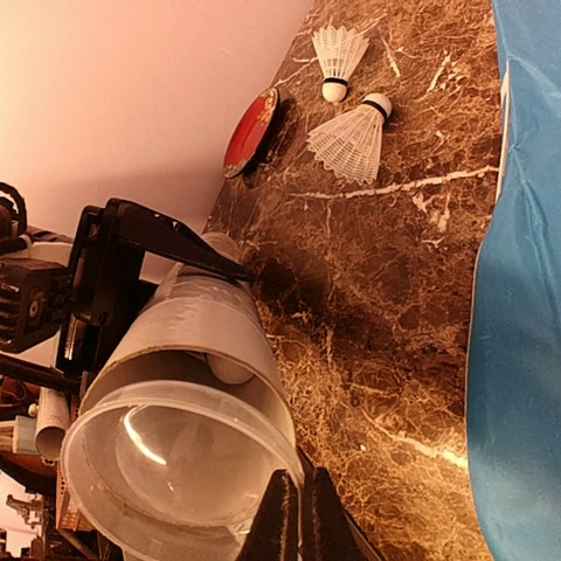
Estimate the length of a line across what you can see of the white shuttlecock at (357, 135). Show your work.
Actual span ≈ 5.1 cm
Edges: (317, 126), (380, 140)
Apparent span = √((380 − 317)² + (140 − 126)²) = 65 px
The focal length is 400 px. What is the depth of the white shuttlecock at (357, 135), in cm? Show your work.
Distance from the camera = focal length × actual span / apparent span = 400 × 5.1 / 65 = 31.4 cm
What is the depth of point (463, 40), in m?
0.27
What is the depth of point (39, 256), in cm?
17.3
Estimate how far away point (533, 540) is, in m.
0.12
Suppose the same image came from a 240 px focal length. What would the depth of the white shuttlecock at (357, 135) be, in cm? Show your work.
Distance from the camera = focal length × actual span / apparent span = 240 × 5.1 / 65 = 18.8 cm
